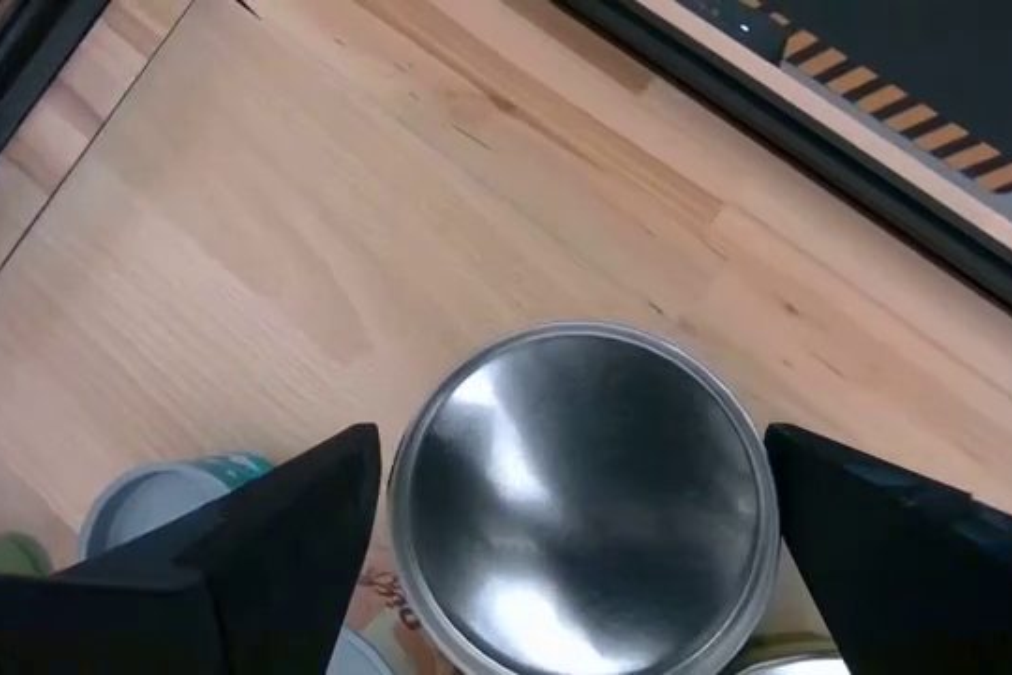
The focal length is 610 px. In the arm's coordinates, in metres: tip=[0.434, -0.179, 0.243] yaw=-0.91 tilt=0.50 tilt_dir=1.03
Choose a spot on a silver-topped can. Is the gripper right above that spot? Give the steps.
Silver-topped can: pixel (576, 497)
Going straight down, the gripper lands at: (583, 446)
Error right in the picture ≈ 0.000 m
Error up in the picture ≈ -0.009 m
Picture right, in the arm's axes = (cos(yaw), sin(yaw)) = (cos(-0.91), sin(-0.91)) = (0.614, -0.790)
Picture up, in the arm's axes = (-sin(yaw), cos(yaw)) = (0.790, 0.614)
Move = error right * picture right + error up * picture up = 0.000 * (0.614, -0.790) + (-0.009) * (0.790, 0.614) = (-0.007, -0.006) m
Goal = tip + move = (0.434, -0.179) + (-0.007, -0.006) = (0.427, -0.185) m
Distance to move = sqrt((-0.007)^2 + (-0.006)^2) = 0.009 m
Lined up (within 0.02 m)? 0.009 < 0.02, so yes
